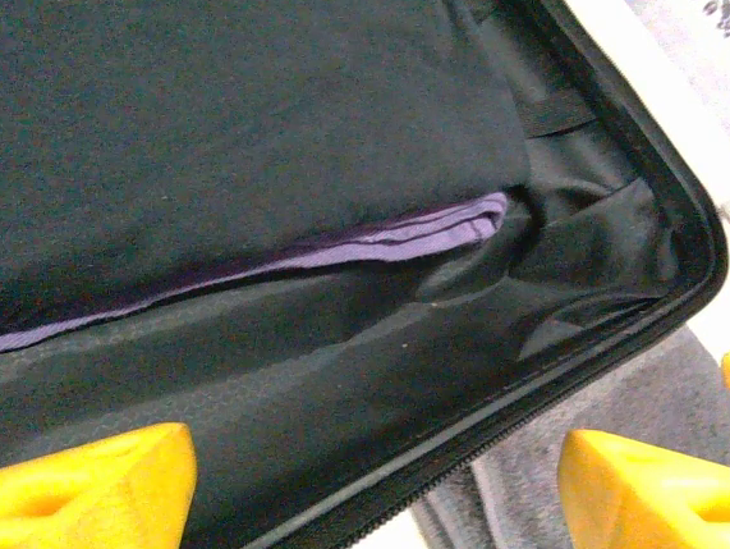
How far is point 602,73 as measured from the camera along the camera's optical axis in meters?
0.263

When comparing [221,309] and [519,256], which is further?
[519,256]

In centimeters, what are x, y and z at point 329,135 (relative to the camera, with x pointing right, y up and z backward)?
(-1.4, 5.4, -19.4)

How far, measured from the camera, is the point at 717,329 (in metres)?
0.368

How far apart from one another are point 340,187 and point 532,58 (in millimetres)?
166

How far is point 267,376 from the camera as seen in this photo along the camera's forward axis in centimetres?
21.1

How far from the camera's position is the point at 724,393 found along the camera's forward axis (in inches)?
13.21

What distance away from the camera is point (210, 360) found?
199 millimetres

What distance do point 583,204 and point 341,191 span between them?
0.149 meters

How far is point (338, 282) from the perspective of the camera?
0.235 m

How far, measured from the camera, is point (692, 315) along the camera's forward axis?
0.708 feet

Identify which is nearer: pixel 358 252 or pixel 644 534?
pixel 644 534

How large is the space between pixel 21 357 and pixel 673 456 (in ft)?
0.598

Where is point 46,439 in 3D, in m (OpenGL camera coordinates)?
(-0.105, -0.055, -0.167)

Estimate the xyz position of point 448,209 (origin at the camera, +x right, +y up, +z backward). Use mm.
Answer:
(38, 30, -230)

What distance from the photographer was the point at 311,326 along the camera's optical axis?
228 millimetres

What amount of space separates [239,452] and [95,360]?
0.203 feet

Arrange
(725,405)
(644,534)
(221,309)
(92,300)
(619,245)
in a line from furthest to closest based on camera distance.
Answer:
1. (725,405)
2. (619,245)
3. (221,309)
4. (92,300)
5. (644,534)

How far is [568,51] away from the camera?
0.892ft

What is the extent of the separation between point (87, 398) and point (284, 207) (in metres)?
0.095

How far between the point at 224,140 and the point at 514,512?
21.6 centimetres

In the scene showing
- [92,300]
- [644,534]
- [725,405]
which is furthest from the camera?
[725,405]

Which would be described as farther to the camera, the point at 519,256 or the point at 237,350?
the point at 519,256
